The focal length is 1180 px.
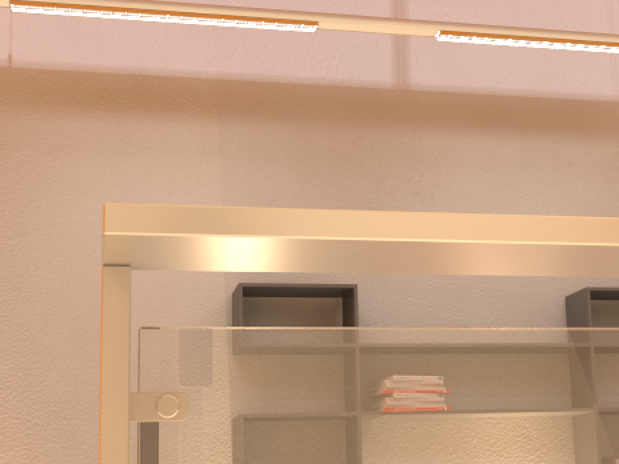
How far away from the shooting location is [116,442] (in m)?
1.21

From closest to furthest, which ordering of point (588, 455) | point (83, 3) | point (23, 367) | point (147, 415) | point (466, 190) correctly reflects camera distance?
1. point (147, 415)
2. point (588, 455)
3. point (83, 3)
4. point (23, 367)
5. point (466, 190)

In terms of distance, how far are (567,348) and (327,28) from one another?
354 centimetres

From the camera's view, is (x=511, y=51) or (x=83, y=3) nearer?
(x=83, y=3)

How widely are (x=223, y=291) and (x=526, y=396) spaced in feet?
12.3

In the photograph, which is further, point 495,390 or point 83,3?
point 83,3

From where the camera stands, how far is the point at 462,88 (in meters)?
5.44

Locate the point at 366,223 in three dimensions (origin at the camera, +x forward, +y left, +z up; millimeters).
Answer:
(1156, -56, 8)

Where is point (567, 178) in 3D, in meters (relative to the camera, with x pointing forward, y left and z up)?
(5.44, -1.20, 0.25)

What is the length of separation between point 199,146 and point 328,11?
88 cm

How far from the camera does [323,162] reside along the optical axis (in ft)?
17.2

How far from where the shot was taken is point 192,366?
1.28 m

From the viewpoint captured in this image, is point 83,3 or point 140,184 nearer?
point 83,3

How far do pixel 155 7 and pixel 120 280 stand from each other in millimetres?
3456

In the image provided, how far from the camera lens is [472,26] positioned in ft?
15.7

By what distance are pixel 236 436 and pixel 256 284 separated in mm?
3548

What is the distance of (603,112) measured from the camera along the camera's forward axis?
18.2 feet

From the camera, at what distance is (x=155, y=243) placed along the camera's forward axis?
1.15m

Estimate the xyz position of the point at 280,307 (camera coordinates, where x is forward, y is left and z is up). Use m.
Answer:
(5.07, 0.12, -0.32)

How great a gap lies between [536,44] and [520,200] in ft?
2.60

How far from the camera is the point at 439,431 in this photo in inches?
51.5

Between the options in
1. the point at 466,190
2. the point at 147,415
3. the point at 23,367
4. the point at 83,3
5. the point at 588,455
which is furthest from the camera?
the point at 466,190

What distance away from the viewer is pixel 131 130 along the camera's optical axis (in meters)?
5.13
